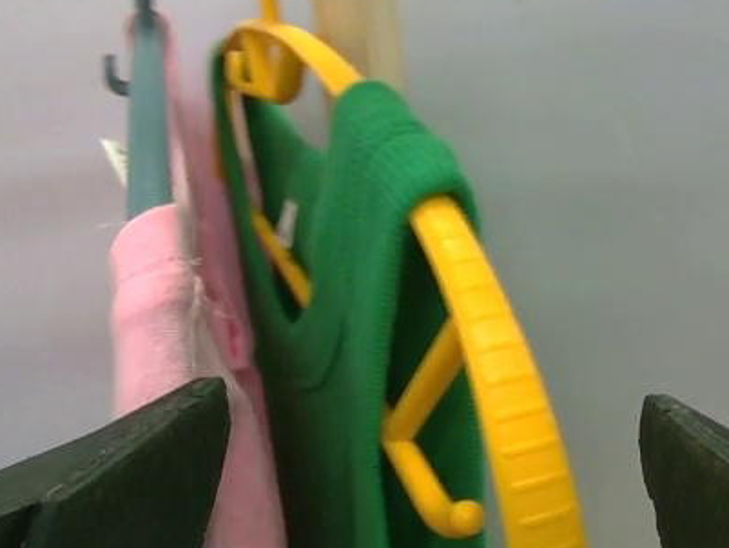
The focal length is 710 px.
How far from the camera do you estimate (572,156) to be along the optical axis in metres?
0.364

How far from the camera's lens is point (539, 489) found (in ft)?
0.364

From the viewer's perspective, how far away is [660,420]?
13.0 cm

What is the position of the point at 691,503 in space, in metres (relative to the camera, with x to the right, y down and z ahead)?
(0.055, 0.039, 0.112)

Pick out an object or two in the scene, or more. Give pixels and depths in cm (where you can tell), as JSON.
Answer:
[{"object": "pink garment", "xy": [156, 318], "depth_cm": 15.3}, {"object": "yellow hanger", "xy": [506, 418]}, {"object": "green garment", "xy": [370, 418], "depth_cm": 16.0}]

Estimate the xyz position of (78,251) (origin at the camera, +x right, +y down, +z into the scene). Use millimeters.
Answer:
(-207, -16, 540)

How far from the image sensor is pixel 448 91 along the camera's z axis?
38.2 cm

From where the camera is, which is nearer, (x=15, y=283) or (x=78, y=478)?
(x=78, y=478)

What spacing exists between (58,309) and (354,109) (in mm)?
476

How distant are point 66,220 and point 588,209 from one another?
0.373 m

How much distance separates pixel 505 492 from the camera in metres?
0.111

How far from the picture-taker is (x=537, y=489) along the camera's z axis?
11.1 centimetres

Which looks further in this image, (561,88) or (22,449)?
(22,449)

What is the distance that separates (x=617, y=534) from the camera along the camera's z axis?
0.420 meters

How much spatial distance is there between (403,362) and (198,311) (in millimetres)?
46

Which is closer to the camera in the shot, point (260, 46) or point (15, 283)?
point (260, 46)

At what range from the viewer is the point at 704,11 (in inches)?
12.63

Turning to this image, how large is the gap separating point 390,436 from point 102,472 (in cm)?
7.8
